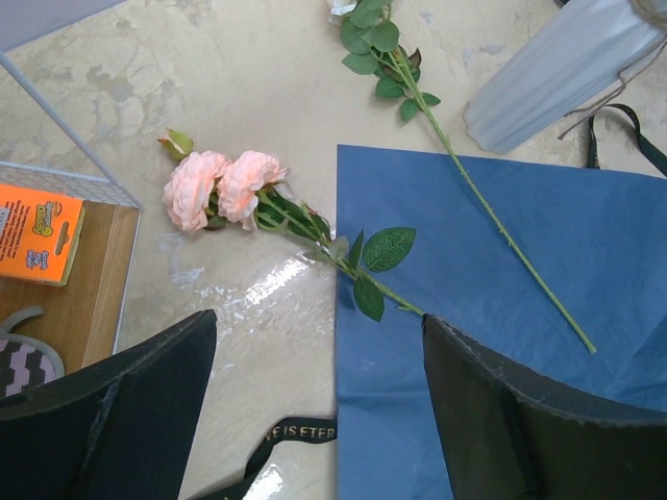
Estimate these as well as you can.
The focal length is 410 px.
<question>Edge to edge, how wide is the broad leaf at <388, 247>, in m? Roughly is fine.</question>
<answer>0.04 metres</answer>
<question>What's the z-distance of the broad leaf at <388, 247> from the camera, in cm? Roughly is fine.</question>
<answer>35 centimetres</answer>
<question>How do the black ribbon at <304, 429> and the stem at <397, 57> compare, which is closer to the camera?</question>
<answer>the black ribbon</answer>
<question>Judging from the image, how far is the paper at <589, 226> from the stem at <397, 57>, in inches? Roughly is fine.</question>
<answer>12 inches</answer>
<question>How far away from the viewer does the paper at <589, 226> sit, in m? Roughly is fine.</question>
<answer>0.50 metres</answer>
